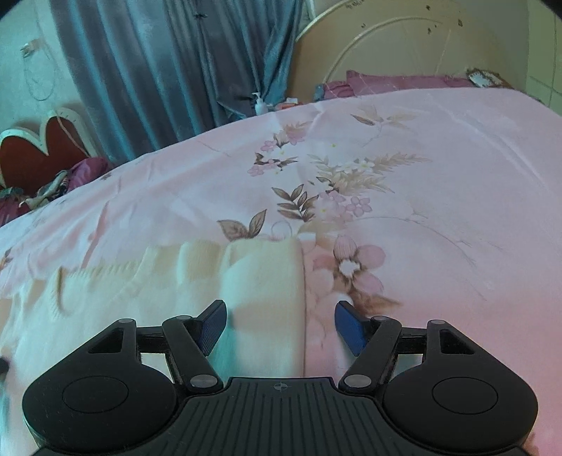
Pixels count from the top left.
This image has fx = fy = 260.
- Which is the closer of the two, the surface at (x=146, y=325) or the surface at (x=152, y=336)?
- The surface at (x=152, y=336)
- the surface at (x=60, y=159) further than 2 m from cam
Reply YES or NO.
- NO
- Which would the camera see as farther away: the surface at (x=413, y=54) or the surface at (x=163, y=193)?
- The surface at (x=413, y=54)
- How far is the surface at (x=413, y=54) located from the surface at (x=60, y=159)?
- 2.309 m
